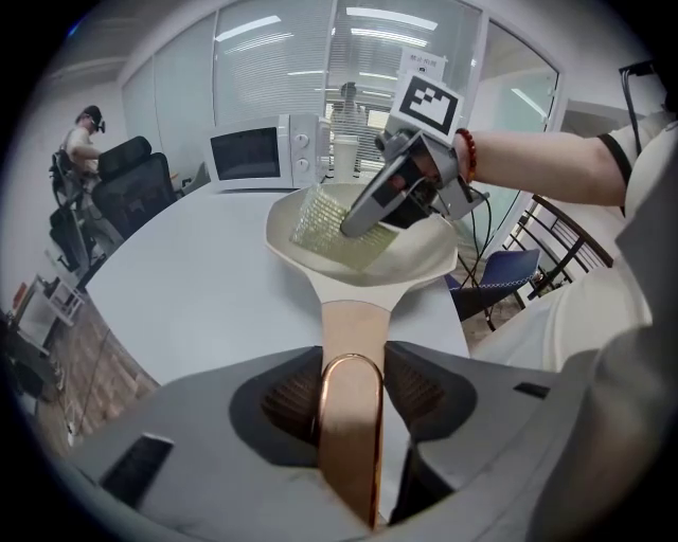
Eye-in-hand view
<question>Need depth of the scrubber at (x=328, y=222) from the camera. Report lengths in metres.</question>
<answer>Close to 0.182m.</answer>
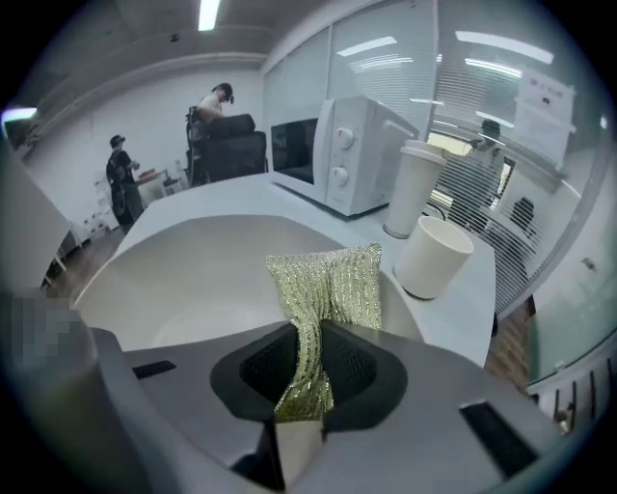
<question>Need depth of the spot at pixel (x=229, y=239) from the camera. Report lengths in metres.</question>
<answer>Close to 0.153m.</answer>
